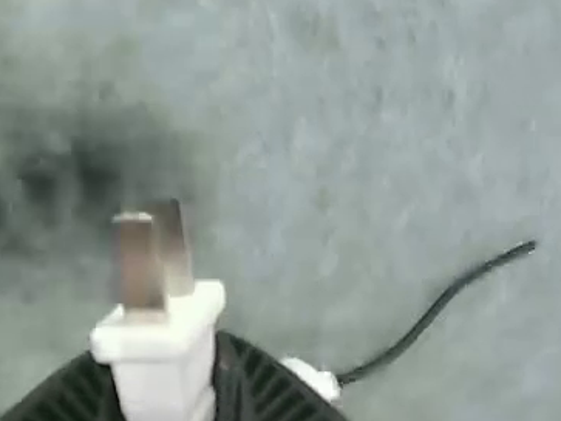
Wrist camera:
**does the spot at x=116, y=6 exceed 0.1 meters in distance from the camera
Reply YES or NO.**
YES.

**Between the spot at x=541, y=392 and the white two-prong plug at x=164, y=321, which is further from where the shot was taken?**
Out of the white two-prong plug at x=164, y=321 and the spot at x=541, y=392, the one further from the camera is the spot at x=541, y=392.

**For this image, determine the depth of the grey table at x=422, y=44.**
From the lens, the grey table at x=422, y=44 is about 0.313 meters away.

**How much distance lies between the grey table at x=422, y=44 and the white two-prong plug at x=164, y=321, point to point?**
As the crow flies, the grey table at x=422, y=44 to the white two-prong plug at x=164, y=321 is 0.239 meters.

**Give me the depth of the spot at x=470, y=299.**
From the lens, the spot at x=470, y=299 is about 0.331 meters away.

